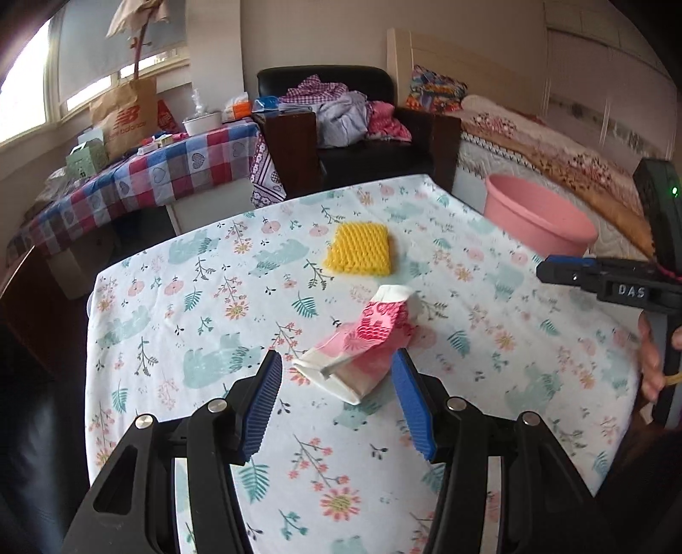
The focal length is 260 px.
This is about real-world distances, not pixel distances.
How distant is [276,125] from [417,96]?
1095 mm

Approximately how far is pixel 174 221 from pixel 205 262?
2.680ft

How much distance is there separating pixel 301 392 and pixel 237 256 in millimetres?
168

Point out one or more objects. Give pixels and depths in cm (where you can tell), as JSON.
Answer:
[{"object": "bed", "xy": [554, 140]}, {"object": "black armchair", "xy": [367, 146], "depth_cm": 101.1}, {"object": "yellow foam net", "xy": [360, 249]}, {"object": "bucket", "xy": [537, 217], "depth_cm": 26.5}, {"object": "crumpled pink-and-white paper", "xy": [367, 341], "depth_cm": 15.7}, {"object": "floral tablecloth", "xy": [192, 298], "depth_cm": 22.2}]

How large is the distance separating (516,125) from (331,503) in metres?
1.589

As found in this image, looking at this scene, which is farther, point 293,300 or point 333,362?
point 293,300

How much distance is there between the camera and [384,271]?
241mm

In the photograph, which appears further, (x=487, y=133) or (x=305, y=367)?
(x=487, y=133)

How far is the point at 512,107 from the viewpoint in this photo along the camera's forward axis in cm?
160.7

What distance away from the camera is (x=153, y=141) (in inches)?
29.11

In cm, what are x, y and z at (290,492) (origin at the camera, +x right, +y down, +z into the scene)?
(-2.7, 11.4, 11.3)

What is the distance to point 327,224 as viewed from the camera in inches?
12.19

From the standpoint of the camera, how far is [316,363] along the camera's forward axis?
149 mm

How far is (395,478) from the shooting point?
119mm

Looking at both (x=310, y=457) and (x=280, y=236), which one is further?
(x=280, y=236)

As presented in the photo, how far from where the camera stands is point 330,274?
24.7 centimetres

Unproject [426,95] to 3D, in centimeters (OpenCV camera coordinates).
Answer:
(54.3, -121.5, 124.7)

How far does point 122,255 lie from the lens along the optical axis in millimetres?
1107
